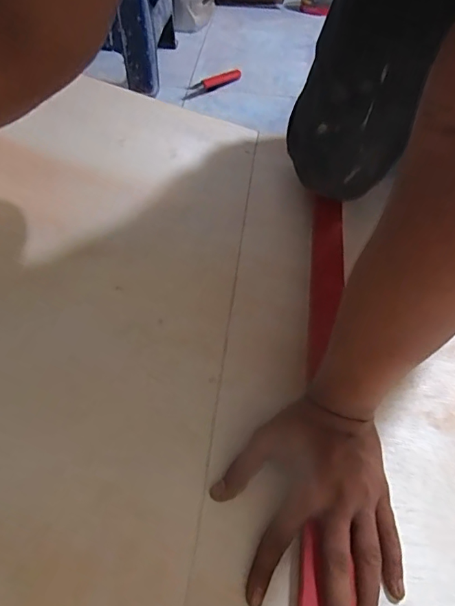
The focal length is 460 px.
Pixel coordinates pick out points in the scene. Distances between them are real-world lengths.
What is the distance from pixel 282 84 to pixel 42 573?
40.44 inches

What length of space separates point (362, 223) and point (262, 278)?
22.5 cm

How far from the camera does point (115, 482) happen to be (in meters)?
0.41

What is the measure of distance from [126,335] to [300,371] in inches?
7.59

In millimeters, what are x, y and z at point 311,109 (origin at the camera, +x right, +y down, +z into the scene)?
(112, -258, 620)

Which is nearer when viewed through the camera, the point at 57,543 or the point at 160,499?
the point at 57,543

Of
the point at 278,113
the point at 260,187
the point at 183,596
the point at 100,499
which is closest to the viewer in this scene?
the point at 183,596

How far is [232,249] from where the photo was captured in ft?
2.08

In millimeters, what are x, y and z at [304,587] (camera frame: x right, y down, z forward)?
(58, 215, 351)

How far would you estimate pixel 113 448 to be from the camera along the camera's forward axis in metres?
0.43

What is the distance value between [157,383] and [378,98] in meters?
0.42

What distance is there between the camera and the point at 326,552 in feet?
1.17

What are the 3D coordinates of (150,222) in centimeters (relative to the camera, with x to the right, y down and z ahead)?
(-10.2, -10.6, 61.4)

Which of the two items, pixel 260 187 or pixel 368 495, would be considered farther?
pixel 260 187

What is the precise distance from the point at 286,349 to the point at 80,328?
0.23 metres

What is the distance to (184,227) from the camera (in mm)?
633

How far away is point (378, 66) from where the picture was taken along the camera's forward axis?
541 mm

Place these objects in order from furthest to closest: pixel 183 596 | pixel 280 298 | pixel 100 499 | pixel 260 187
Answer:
pixel 260 187 > pixel 280 298 > pixel 100 499 > pixel 183 596

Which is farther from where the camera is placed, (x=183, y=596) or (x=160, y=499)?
(x=160, y=499)

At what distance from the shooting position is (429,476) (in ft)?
1.40

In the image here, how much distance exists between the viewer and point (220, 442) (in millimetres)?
451

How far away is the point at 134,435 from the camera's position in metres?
0.44

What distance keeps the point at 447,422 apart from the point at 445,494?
7.5 centimetres
